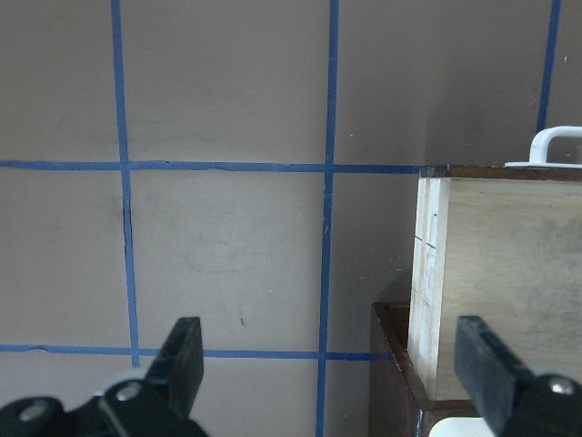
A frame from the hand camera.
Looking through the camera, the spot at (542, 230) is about 35.8cm away.
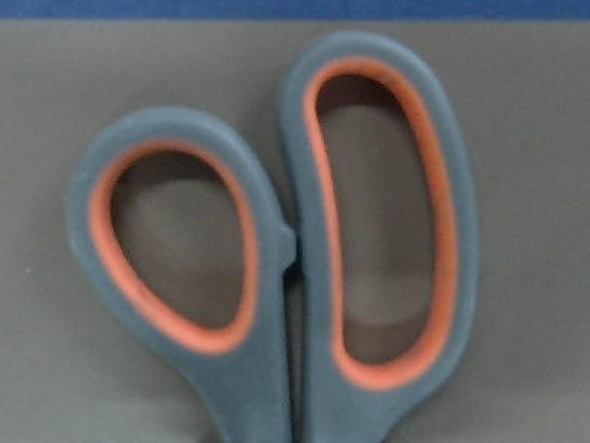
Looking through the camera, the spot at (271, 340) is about 13.8cm away.
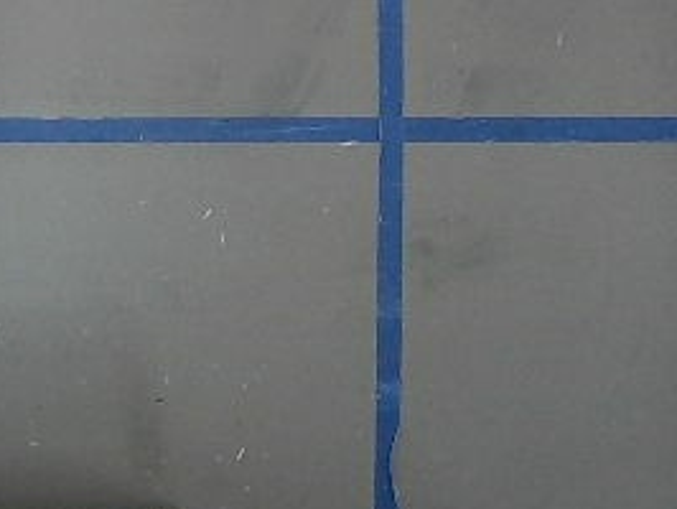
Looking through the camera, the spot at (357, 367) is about 48.1cm away.
